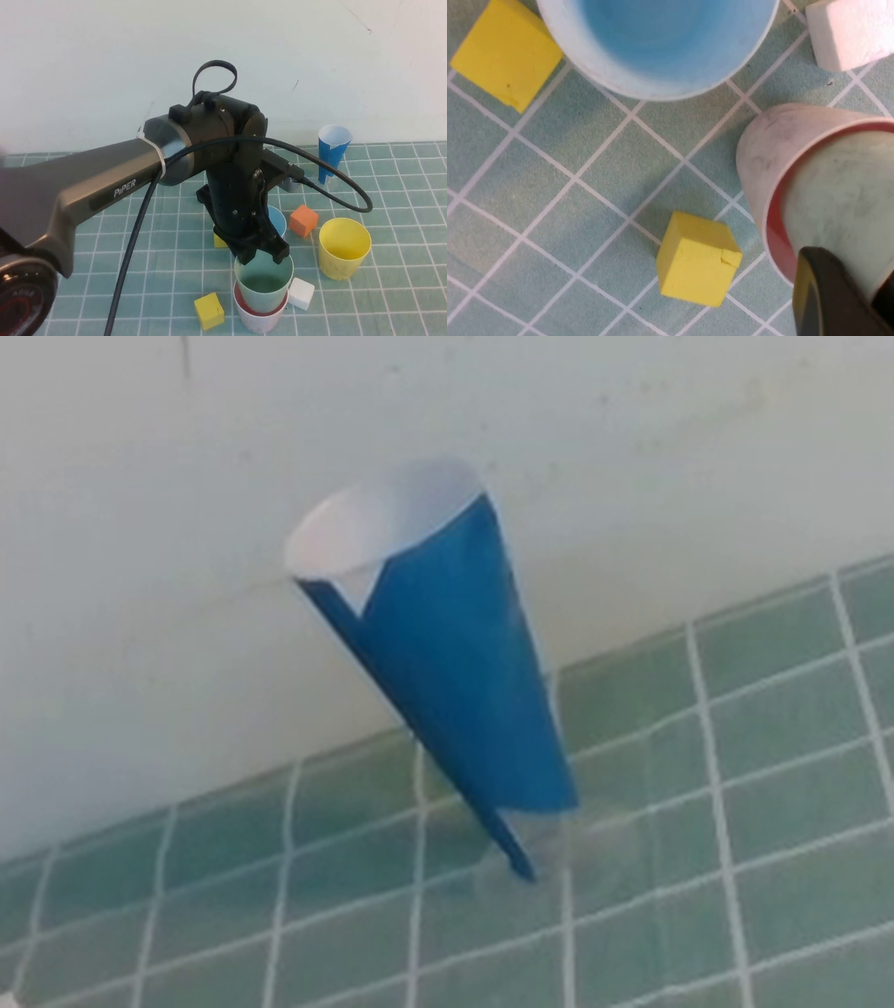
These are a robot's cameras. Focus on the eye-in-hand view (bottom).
What depth would a depth sensor at the camera report for the spot at pixel [870, 486]? 60.4 cm.
the depth at the spot at pixel [321, 353]? 58.7 cm.
Camera distance of the spot at pixel [30, 793]? 67.8 cm.
Distance from camera: which is greater, the spot at pixel [84, 547] or the spot at pixel [853, 793]? The spot at pixel [84, 547].
depth from camera for the spot at pixel [285, 806] 63.9 cm.
